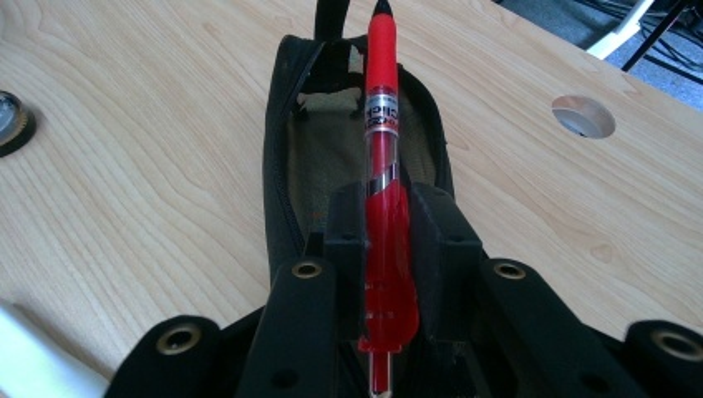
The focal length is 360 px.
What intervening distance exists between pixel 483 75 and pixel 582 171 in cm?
11.1

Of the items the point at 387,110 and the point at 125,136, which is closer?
the point at 387,110

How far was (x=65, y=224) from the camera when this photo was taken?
200 millimetres

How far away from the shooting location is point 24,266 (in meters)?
0.186

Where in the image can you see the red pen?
(382, 116)

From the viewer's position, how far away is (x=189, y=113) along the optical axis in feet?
0.830

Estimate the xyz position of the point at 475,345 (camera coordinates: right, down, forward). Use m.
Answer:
(0.025, 0.030, 0.074)

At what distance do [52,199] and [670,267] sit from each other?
36.8cm

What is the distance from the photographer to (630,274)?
21.0 cm

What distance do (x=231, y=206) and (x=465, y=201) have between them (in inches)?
5.70

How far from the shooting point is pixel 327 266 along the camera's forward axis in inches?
2.95

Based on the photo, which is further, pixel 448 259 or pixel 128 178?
pixel 128 178

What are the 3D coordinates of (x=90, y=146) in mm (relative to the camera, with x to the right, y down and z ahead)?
(-168, -33, 231)

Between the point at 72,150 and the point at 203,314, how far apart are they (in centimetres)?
14.5

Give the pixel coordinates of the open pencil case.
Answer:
(284, 174)

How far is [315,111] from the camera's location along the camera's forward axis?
0.849ft

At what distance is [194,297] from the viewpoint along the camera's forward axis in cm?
18.4

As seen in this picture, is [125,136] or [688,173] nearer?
[125,136]

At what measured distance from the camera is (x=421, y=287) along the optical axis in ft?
0.292
